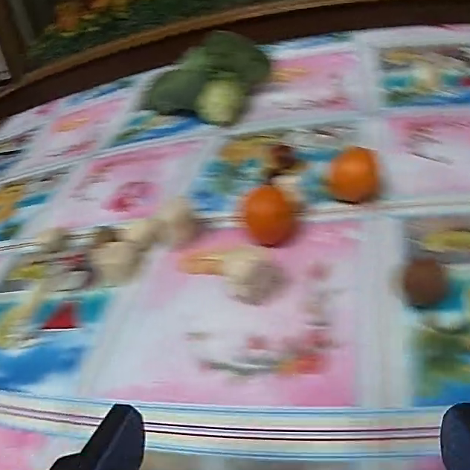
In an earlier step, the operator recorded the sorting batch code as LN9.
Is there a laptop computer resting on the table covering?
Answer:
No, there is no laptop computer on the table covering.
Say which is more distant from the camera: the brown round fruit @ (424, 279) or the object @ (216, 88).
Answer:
The object @ (216, 88) is more distant.
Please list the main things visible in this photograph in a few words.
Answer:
Orange round fruits, green produce, pale lumpy items, a brown round item, a patterned tablecloth, dark gripper fingers
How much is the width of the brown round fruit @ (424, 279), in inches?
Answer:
About 0.8 inches, judging by the image.
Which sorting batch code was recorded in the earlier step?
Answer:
Batch code LN9
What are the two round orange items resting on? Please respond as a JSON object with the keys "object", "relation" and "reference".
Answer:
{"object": "two round orange items", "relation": "on", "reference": "patterned tablecloth"}
